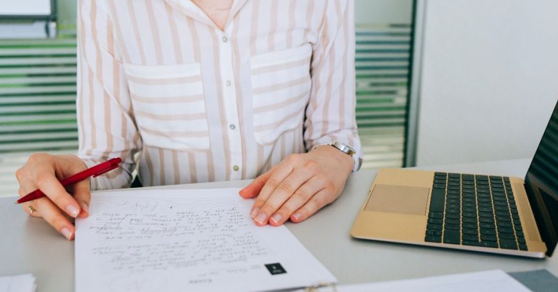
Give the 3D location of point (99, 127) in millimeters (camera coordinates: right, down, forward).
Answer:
(-356, -36, 1054)

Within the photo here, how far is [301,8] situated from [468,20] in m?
1.18

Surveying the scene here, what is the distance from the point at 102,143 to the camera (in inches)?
41.4

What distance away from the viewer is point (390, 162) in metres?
2.42

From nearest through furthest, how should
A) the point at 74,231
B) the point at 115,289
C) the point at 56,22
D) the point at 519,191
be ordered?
the point at 115,289
the point at 74,231
the point at 519,191
the point at 56,22

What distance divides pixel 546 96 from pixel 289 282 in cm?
150

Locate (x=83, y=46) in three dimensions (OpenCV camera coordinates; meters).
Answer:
(-0.39, -0.20, 1.05)

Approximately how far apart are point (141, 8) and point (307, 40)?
347mm

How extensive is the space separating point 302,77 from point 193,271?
65cm

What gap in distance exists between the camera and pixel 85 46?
41.3 inches

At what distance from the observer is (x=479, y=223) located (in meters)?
0.70

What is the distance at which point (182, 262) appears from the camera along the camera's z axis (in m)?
0.59

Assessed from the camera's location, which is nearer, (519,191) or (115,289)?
(115,289)

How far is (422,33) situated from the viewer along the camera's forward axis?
7.39 ft

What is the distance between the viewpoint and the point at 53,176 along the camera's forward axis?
0.73 m

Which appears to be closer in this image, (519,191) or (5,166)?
(519,191)

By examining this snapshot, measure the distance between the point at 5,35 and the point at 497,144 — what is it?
1.86 meters

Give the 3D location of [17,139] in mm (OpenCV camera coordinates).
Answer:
(-1009, -26, 2048)

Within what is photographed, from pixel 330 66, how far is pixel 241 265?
0.67 meters

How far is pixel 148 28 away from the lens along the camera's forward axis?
1065 millimetres

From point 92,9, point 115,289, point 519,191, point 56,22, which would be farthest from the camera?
point 56,22

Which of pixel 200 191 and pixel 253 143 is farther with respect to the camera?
pixel 253 143

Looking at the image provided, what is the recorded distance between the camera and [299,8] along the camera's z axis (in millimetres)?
1120
